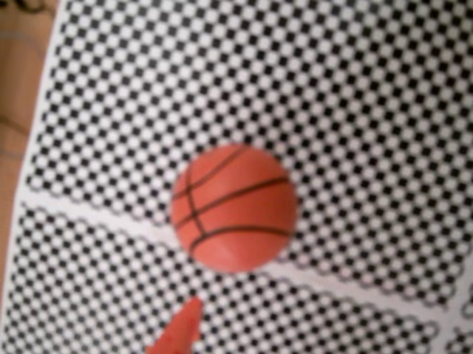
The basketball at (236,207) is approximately 5.0cm in width.
